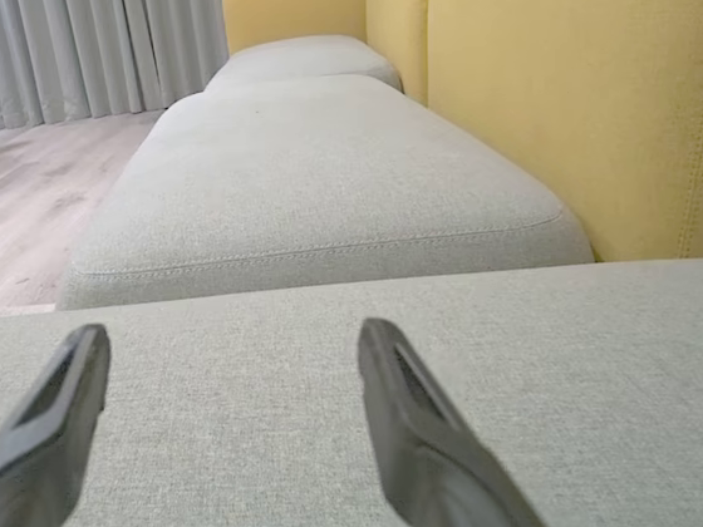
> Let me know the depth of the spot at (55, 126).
339.2 centimetres.
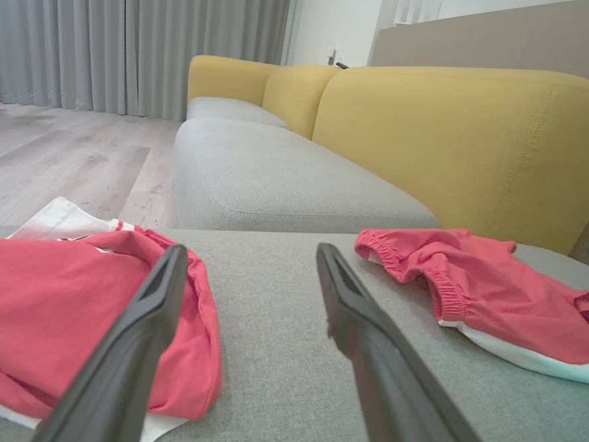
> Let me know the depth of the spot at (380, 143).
112.6 centimetres.
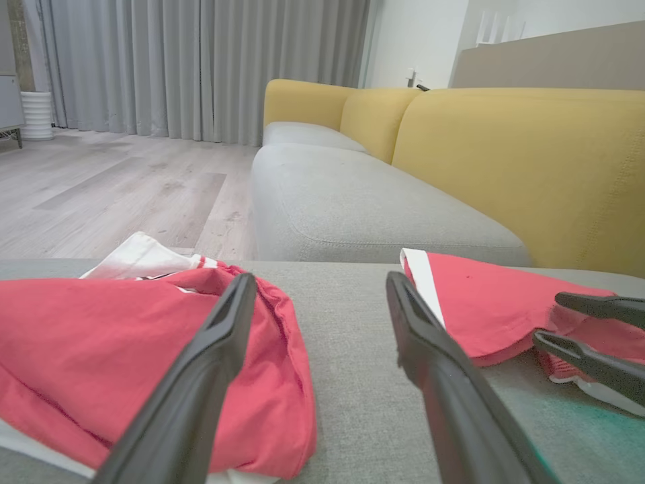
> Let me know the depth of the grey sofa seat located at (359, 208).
70.1 centimetres.
